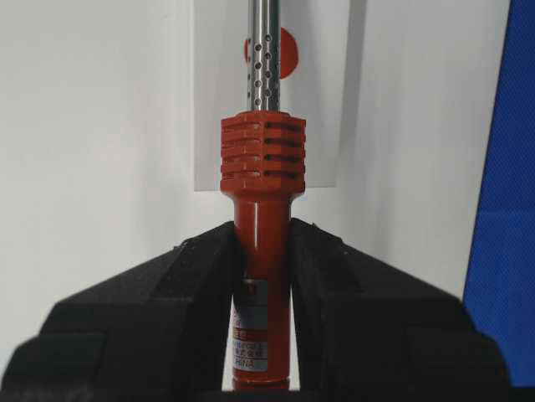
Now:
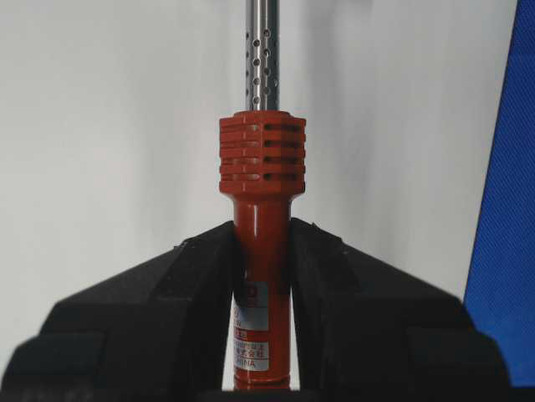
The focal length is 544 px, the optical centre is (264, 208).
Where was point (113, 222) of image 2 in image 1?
hidden
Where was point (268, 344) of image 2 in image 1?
moved
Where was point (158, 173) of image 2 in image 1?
hidden
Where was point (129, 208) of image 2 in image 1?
hidden
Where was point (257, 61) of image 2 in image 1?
moved
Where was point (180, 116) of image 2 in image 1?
hidden
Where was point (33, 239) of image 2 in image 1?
hidden
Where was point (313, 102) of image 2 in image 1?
hidden
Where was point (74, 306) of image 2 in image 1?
on the gripper
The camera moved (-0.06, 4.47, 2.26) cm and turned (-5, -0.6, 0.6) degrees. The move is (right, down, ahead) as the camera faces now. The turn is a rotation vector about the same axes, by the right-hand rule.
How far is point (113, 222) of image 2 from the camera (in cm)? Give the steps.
Match in image 1: hidden, so can't triangulate
Depth ≈ 21.7 cm
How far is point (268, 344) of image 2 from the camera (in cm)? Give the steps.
Match in image 1: it moved, so can't triangulate
Depth ≈ 15.0 cm
